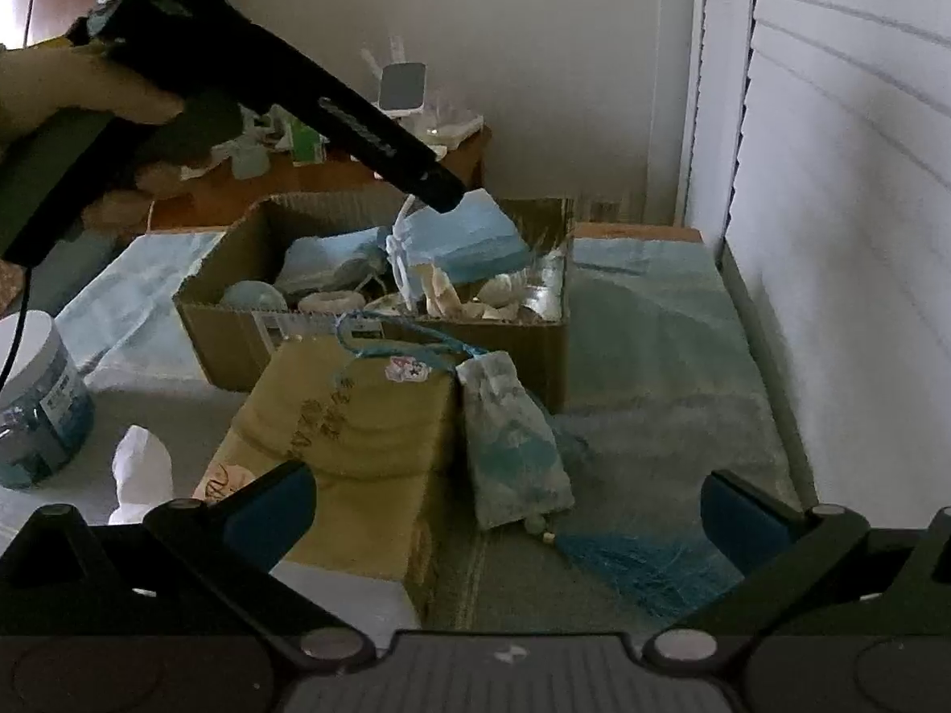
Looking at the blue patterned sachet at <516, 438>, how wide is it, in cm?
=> 3.8 centimetres
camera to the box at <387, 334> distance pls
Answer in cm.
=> 29.9 centimetres
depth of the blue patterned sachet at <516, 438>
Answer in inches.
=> 10.2 inches
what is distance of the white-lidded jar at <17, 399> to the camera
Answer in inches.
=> 10.1 inches
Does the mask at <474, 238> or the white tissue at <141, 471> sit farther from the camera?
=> the mask
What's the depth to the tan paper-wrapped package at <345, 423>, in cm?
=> 23.8 centimetres
